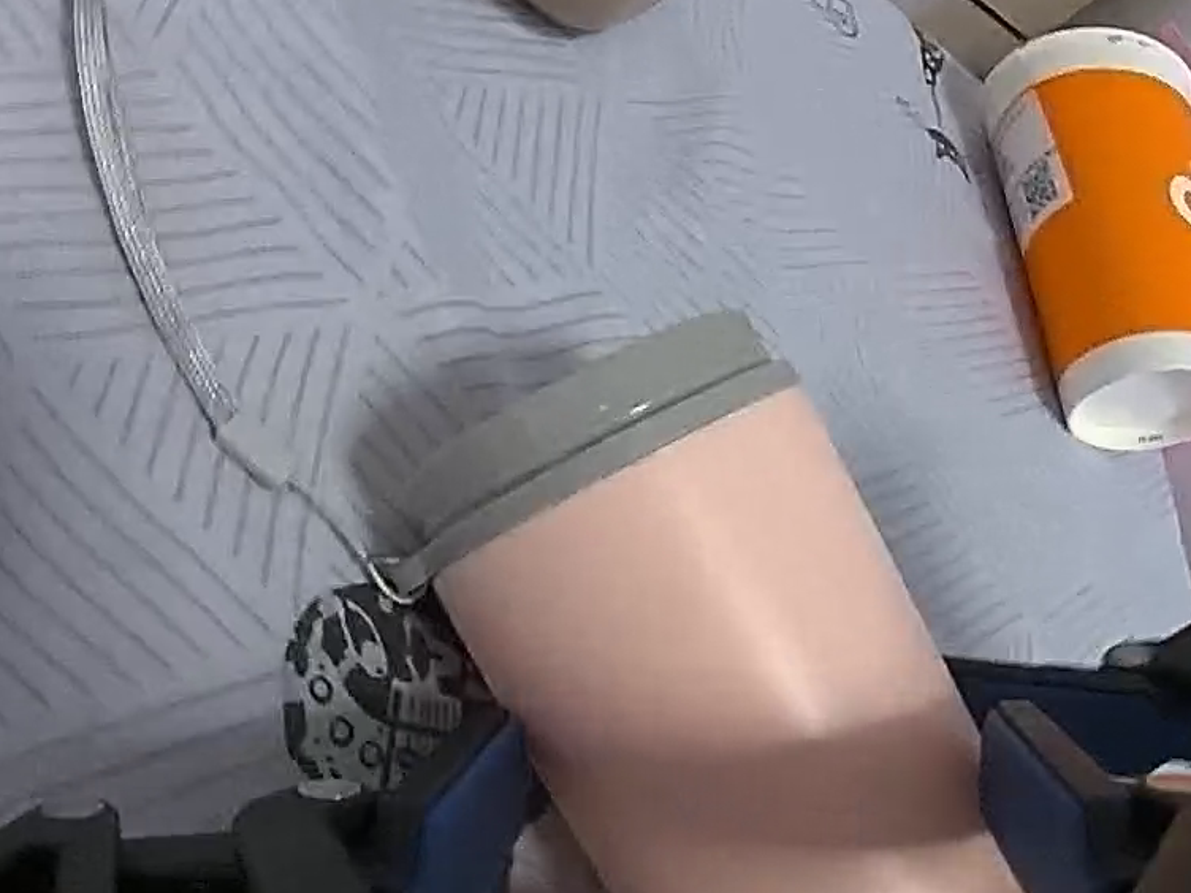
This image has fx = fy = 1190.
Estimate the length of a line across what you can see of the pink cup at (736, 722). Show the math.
Physical size ~ 5.6 cm
Edge pixels: (566, 816), (920, 622)
Size in pixels = sqrt((920 - 566)**2 + (816 - 622)**2) = 404 px
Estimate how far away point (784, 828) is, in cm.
14.9
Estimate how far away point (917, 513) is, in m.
0.30
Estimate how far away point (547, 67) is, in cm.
26.4
